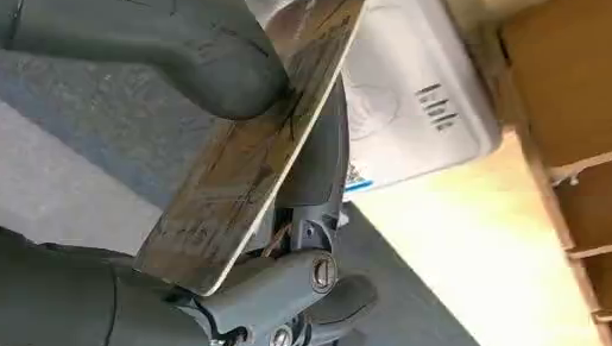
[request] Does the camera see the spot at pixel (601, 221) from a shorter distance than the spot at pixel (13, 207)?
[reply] Yes.
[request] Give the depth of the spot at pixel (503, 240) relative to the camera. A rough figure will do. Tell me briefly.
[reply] Roughly 31 centimetres from the viewpoint.
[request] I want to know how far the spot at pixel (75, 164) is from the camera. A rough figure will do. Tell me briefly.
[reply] 152 centimetres.
